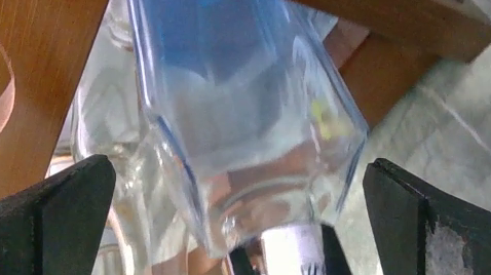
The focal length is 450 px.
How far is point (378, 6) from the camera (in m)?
0.118
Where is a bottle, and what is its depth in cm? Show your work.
Location: (258, 123)
Opposite edges: (164, 161), (347, 91)
Apparent span = sqrt((347 - 164)^2 + (161 - 91)^2) = 196 px
Actual span ≈ 5.6 cm
Depth = focal length * actual span / apparent span = 450 * 5.6 / 196 = 12.9 cm
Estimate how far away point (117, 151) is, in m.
0.254
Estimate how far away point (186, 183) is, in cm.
12.1
